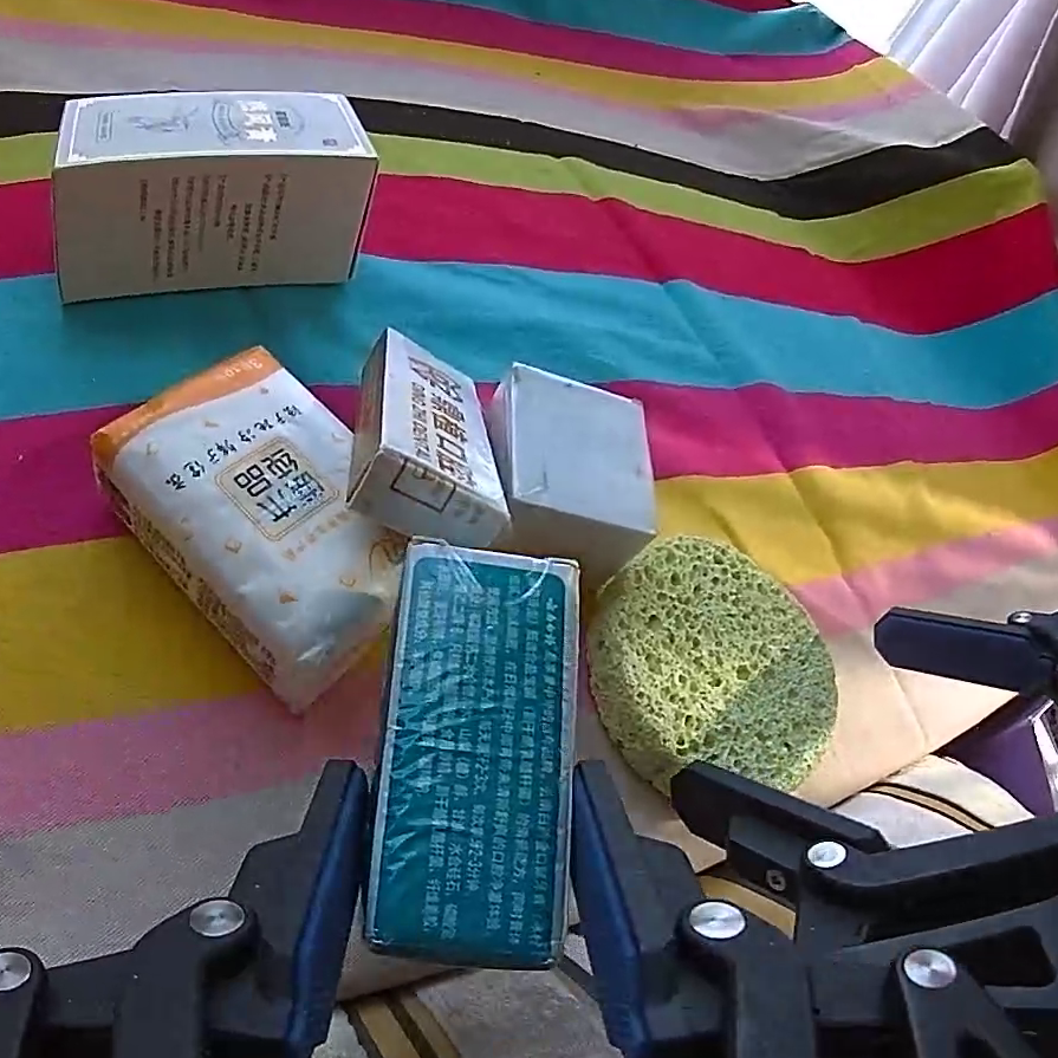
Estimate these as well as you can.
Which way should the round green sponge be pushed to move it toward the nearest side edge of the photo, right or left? right
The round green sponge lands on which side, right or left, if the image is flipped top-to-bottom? right
